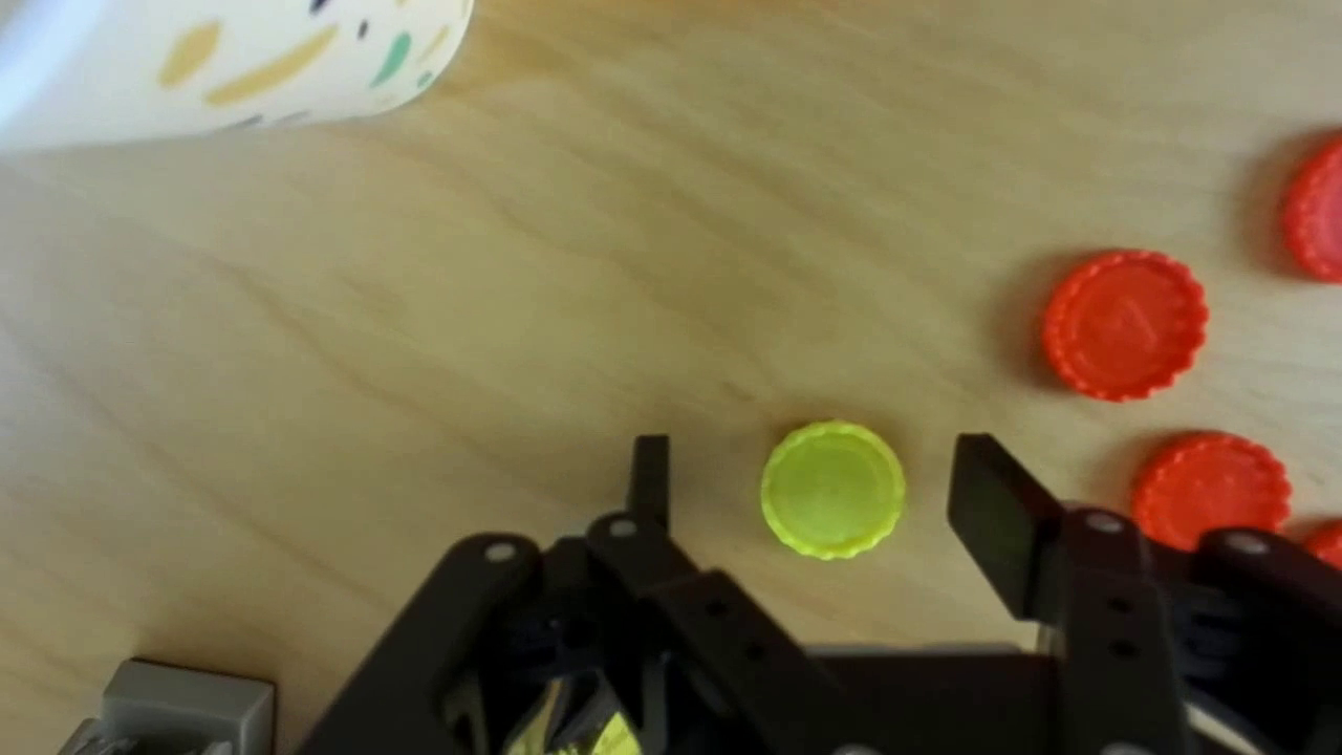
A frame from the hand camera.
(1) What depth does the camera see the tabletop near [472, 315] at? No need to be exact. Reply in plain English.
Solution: 17 cm from the camera.
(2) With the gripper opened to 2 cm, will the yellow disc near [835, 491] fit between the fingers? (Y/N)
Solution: N.
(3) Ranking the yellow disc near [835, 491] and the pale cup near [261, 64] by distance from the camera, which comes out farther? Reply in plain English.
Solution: The yellow disc is more distant.
